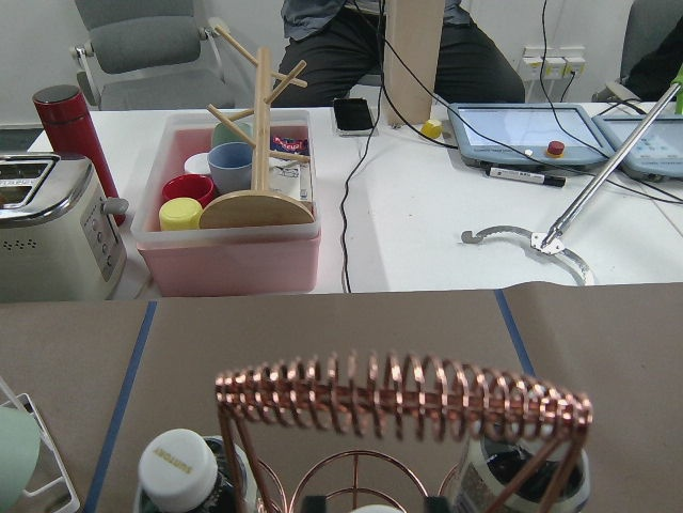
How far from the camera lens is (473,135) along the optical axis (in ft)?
3.296

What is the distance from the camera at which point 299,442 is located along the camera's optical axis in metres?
0.444

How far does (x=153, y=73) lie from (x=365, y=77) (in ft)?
3.840

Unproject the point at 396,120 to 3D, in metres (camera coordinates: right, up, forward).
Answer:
(0.119, 0.304, 1.086)

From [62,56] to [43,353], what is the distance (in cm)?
212.7

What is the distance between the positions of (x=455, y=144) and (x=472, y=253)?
0.336 metres

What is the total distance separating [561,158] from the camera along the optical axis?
3.097 ft

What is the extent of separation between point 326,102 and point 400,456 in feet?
3.241

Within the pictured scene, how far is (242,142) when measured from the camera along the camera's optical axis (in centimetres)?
76.7

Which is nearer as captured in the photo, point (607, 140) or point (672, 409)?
point (672, 409)

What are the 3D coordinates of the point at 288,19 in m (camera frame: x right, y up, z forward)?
(-0.143, 0.641, 1.329)

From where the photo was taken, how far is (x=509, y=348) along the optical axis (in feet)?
1.713

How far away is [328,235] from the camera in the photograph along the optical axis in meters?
0.817

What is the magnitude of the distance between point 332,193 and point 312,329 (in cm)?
41.4

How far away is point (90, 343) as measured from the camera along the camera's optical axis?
0.523 metres

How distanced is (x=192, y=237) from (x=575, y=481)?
509 millimetres

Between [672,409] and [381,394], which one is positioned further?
[672,409]

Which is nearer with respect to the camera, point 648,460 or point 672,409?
point 648,460

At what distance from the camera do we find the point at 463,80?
126.9cm

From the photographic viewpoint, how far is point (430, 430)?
0.454 metres

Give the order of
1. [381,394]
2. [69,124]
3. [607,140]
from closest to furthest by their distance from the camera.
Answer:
[381,394] < [69,124] < [607,140]

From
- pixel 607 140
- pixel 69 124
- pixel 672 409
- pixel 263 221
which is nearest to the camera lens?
pixel 672 409

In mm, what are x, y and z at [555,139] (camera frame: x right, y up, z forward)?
(428, 240, 995)
